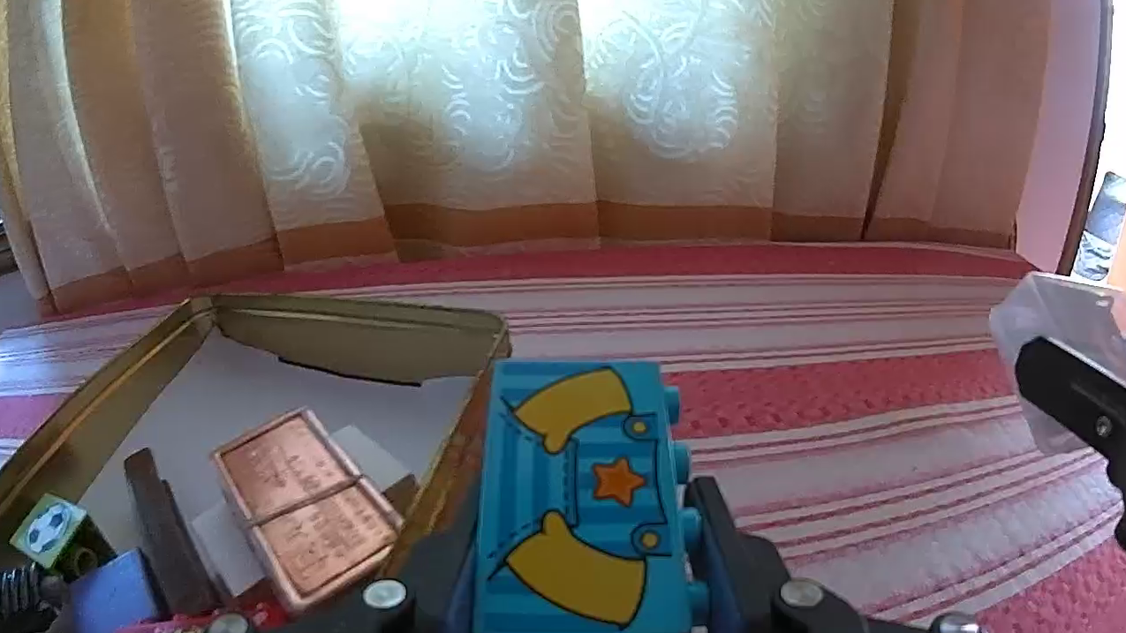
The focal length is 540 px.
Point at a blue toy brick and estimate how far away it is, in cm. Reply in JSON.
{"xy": [580, 546], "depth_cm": 9.3}
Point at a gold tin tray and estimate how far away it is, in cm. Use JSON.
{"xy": [354, 338], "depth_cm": 24.9}
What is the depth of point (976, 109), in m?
0.391
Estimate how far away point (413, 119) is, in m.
0.356
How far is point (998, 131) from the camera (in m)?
0.407
